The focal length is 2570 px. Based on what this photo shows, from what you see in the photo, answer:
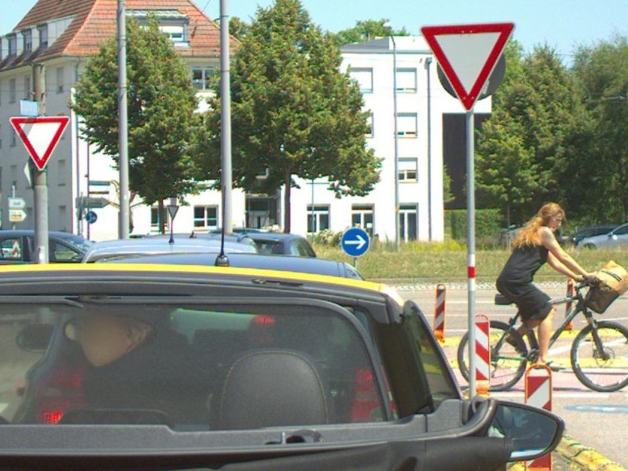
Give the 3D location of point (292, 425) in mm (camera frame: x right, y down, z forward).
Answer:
(-39, 341, 4647)

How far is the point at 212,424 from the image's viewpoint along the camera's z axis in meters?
4.62

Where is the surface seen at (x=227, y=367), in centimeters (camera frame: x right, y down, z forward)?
(-16, 24, 463)

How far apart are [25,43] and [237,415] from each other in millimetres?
21350

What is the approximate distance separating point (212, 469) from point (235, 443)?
2.65 ft

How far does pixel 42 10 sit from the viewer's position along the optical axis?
2597 cm

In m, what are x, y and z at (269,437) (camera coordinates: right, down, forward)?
(-0.08, 0.36, 4.63)

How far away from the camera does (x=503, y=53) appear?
2152 centimetres

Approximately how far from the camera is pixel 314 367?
4.64m

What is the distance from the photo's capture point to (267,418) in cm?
465

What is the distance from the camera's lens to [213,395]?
4.62 meters

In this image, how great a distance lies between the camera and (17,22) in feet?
83.9

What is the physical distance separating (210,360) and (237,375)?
0.19 ft

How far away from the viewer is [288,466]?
182 inches

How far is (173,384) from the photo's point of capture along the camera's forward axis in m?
4.63
